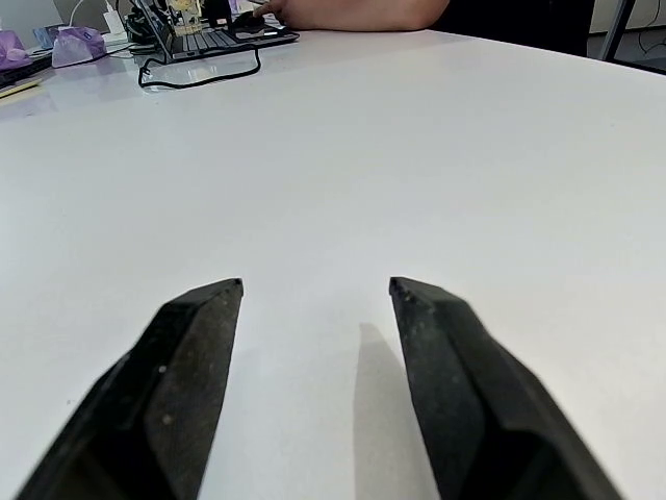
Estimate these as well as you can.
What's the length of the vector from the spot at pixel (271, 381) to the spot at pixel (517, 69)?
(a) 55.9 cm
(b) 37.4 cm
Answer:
(b)
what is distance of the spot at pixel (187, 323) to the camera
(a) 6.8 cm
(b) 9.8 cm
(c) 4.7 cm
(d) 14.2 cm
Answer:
(a)
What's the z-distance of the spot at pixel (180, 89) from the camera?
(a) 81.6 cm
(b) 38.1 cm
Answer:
(b)
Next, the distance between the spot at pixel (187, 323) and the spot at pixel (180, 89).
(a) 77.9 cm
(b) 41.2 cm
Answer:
(b)
